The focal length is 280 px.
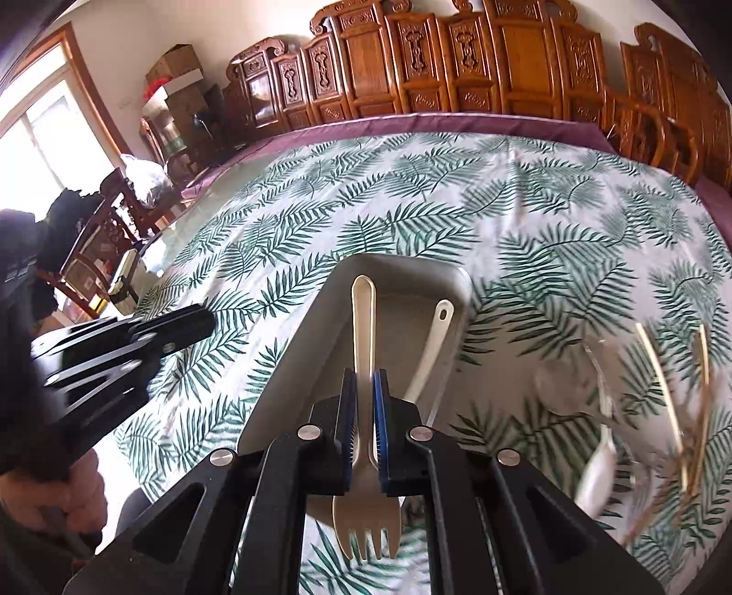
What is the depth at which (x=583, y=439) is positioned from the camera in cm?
15.1

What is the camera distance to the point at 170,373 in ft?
0.991

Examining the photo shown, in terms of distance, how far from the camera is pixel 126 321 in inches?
5.26

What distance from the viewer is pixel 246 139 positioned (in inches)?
58.63

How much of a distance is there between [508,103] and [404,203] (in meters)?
0.955

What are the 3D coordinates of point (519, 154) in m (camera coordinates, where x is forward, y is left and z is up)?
(0.403, -0.282, 0.284)

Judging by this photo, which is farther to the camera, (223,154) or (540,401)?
(223,154)

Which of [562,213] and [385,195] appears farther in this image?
[385,195]

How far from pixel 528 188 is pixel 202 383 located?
50.8 centimetres

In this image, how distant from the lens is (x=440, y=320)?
9.38 inches

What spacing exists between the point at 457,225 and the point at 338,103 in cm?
123.6

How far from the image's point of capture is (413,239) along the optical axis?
32.6 cm

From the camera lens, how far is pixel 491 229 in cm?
30.5

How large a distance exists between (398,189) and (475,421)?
34.8 centimetres

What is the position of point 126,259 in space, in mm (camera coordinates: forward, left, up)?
(467, 548, 113)

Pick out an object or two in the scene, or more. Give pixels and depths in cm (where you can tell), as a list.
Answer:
- clear plastic spoon [567, 380]
- window [41, 124]
- white spoon [600, 462]
- cream plastic fork [365, 321]: 14.4 cm

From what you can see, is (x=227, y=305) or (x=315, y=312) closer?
(x=315, y=312)

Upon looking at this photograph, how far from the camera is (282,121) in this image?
1.313 m
